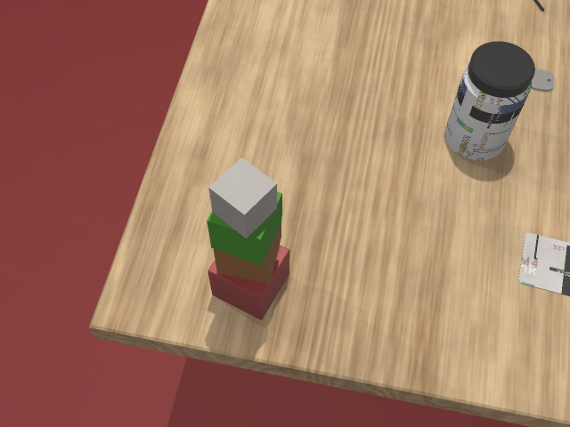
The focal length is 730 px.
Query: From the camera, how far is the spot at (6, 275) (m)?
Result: 1.450 m
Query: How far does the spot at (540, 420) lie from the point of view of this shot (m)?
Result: 0.599 m
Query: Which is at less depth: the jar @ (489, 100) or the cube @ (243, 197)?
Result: The cube
